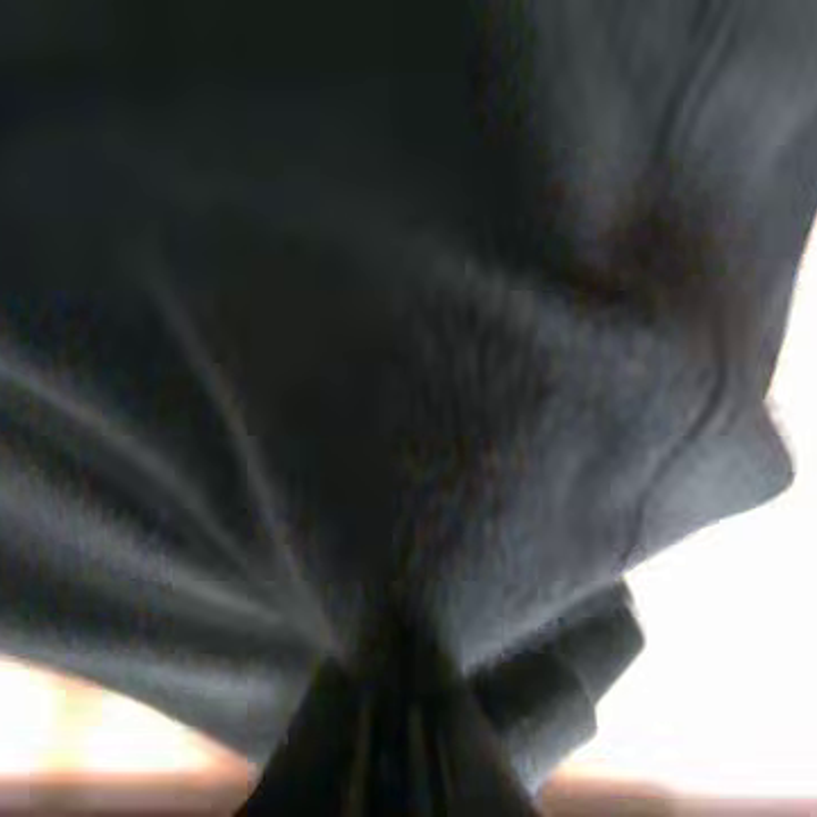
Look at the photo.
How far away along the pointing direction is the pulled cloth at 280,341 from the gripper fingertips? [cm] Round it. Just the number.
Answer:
11
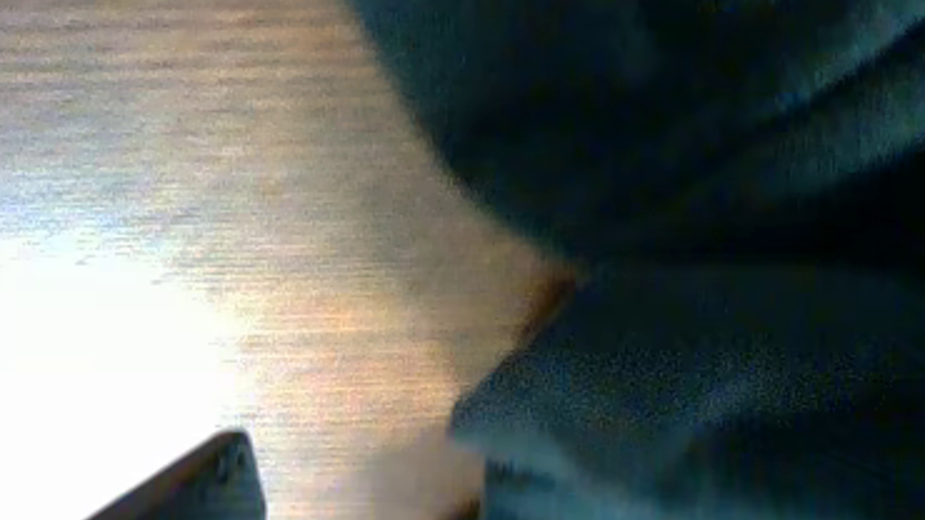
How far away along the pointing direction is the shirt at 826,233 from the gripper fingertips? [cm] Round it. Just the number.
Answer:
4
